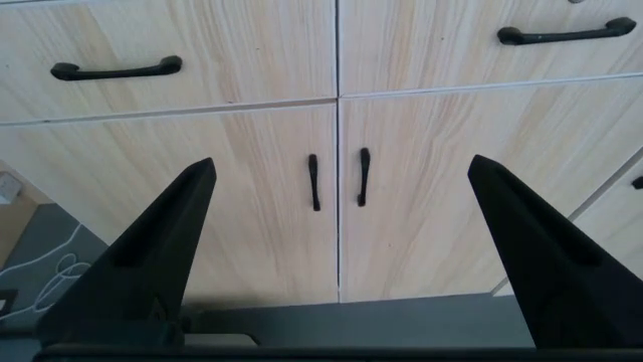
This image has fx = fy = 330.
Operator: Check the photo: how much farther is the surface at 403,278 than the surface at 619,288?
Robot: 85.7 cm
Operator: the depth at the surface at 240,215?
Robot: 58.9 cm
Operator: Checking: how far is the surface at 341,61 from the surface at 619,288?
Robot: 31.8 cm
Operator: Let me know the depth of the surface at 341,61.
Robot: 35.0 cm
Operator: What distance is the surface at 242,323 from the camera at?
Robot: 104.1 cm
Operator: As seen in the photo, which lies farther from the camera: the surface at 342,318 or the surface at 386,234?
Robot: the surface at 342,318
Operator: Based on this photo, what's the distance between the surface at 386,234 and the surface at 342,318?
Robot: 46.5 cm
